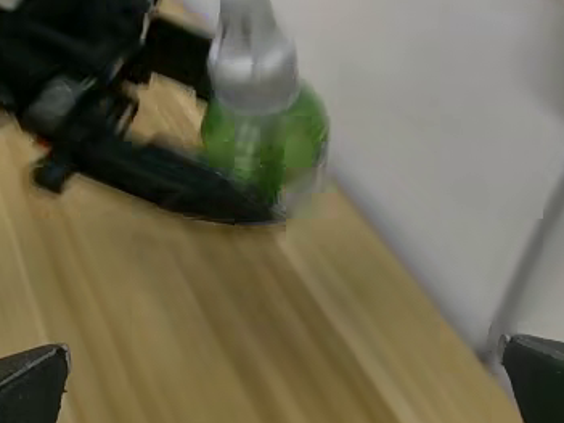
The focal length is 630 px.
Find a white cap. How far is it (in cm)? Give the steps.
Location: (254, 63)
Opposite edges: (213, 43), (284, 36)
Size in pixels = sqrt((284 - 213)**2 + (43 - 36)**2) = 71 px
True size ~ 2.4 cm
Depth = focal length * true size / size in pixels = 630 * 2.4 / 71 = 21.3 cm
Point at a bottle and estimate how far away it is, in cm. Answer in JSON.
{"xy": [264, 123], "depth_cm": 21.1}
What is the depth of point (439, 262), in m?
0.384
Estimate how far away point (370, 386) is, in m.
0.338
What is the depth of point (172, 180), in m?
0.207
